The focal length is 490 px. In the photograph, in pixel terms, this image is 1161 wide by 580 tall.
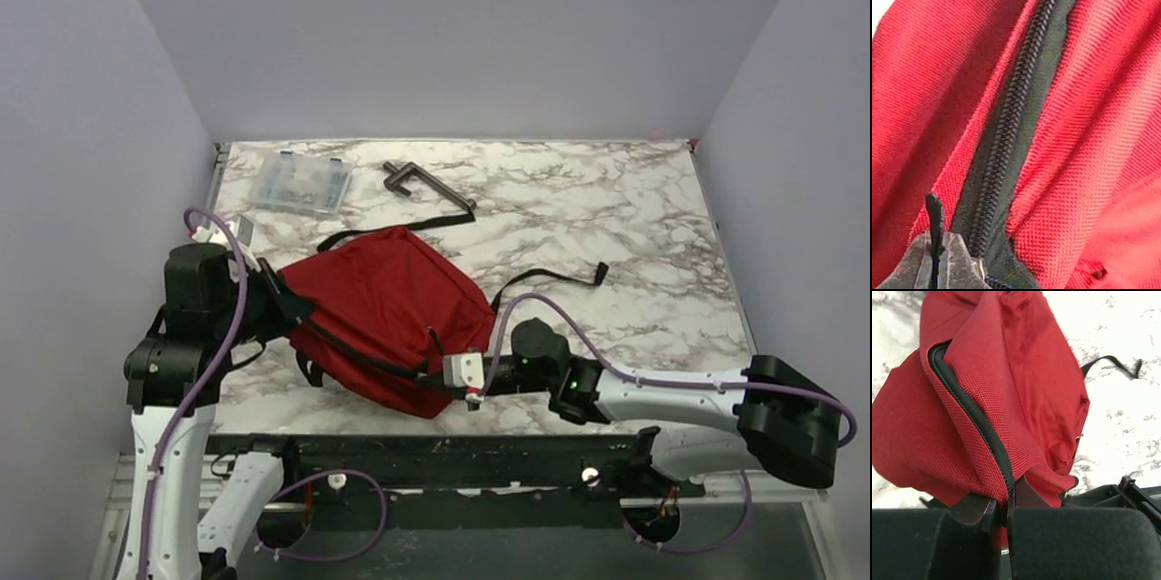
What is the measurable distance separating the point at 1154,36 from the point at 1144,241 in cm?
8.5

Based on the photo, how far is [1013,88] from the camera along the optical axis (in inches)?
5.54

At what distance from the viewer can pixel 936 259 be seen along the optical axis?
0.389 ft

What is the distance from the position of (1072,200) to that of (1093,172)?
1.1 cm

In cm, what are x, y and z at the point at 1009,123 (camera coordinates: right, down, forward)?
(-0.2, -0.6, 13.9)

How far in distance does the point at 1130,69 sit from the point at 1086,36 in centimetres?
2.1

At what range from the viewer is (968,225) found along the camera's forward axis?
5.33 inches

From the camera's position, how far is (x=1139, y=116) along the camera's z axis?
0.160 m

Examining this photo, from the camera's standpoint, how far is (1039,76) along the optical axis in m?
0.143

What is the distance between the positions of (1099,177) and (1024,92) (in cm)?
3.7

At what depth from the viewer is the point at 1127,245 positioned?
20.0 centimetres

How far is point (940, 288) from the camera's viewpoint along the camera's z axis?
0.097 metres

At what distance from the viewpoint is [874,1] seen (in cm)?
40.3

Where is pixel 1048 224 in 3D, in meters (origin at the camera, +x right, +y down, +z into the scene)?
(0.010, 0.025, 0.152)

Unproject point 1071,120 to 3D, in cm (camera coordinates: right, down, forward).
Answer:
(1.7, -0.7, 15.8)

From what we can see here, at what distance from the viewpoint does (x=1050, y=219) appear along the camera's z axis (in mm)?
153

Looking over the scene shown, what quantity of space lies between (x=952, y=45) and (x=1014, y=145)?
46mm
